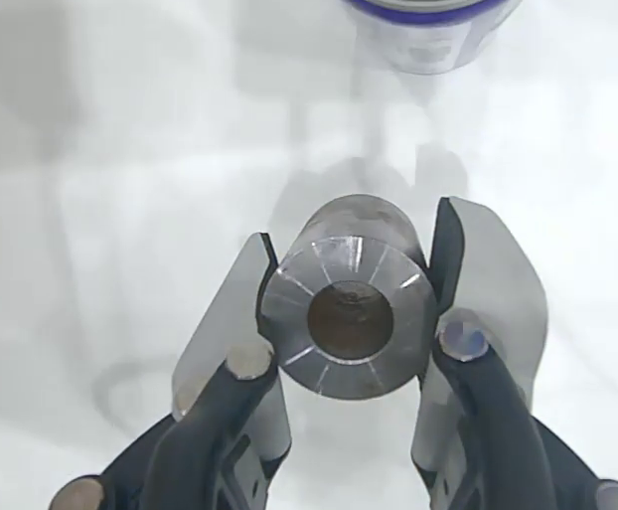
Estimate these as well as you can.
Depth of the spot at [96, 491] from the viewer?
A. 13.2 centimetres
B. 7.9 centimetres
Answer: B
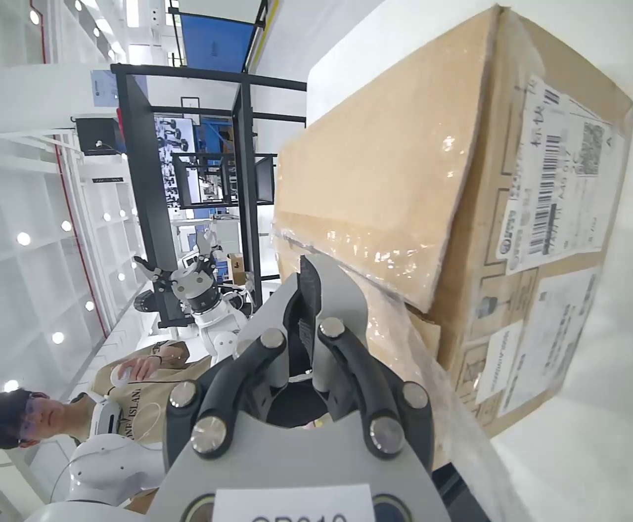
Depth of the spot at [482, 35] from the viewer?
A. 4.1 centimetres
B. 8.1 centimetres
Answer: B
